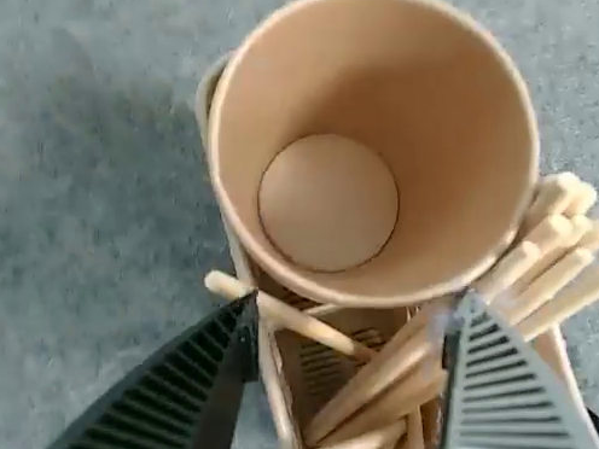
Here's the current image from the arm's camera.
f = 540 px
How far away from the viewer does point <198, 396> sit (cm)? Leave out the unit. 9.9
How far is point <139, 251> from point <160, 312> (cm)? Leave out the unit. 3.3
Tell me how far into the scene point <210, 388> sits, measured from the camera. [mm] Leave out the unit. 102
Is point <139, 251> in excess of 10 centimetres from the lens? Yep
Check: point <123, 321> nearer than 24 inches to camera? Yep
